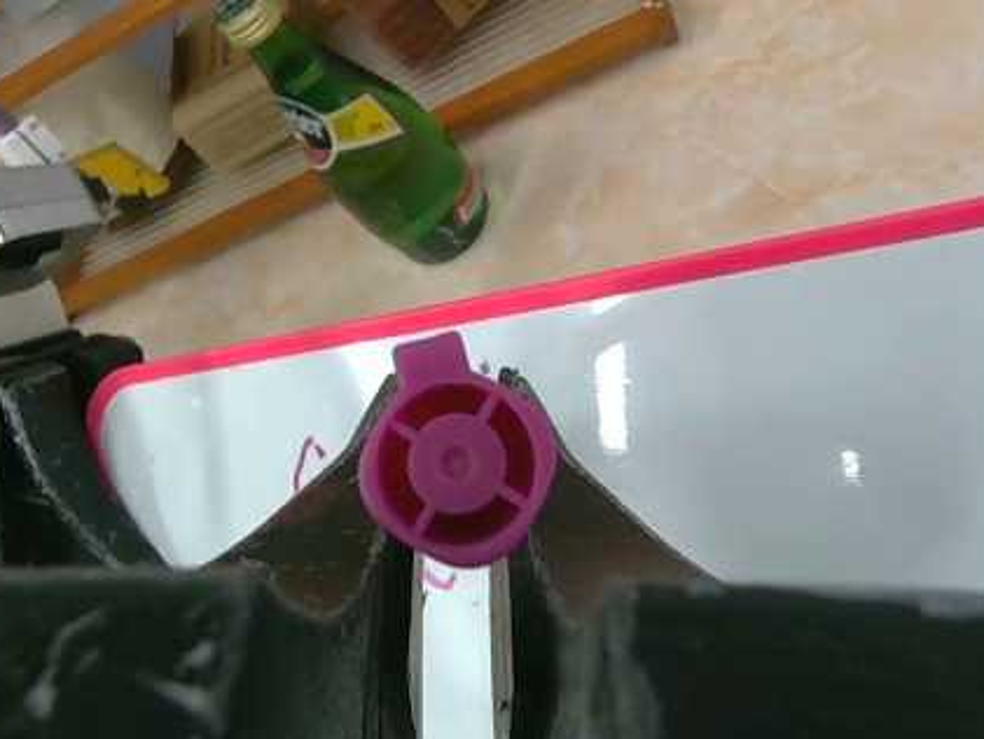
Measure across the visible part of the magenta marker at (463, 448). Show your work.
True size: about 1.6 cm
Opposite edges: (430, 556), (485, 377)
Apparent size = sqrt((485 - 430)^2 + (556 - 377)^2) = 187 px
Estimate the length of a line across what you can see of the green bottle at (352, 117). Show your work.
True size: about 5.6 cm
Opposite edges: (309, 161), (388, 82)
Apparent size = sqrt((388 - 309)^2 + (161 - 82)^2) = 112 px
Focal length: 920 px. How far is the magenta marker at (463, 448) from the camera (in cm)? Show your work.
Distance from the camera = focal length * true size / apparent size = 920 * 1.6 / 187 = 7.9 cm
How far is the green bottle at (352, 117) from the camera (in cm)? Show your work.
Distance from the camera = focal length * true size / apparent size = 920 * 5.6 / 112 = 46.0 cm
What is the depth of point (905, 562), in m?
0.18
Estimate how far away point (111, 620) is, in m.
0.03
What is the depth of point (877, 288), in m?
0.18
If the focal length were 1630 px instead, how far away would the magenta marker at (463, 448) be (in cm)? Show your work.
Distance from the camera = focal length * true size / apparent size = 1630 * 1.6 / 187 = 13.9 cm
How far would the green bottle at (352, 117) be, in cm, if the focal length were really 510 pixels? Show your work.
Distance from the camera = focal length * true size / apparent size = 510 * 5.6 / 112 = 25.5 cm
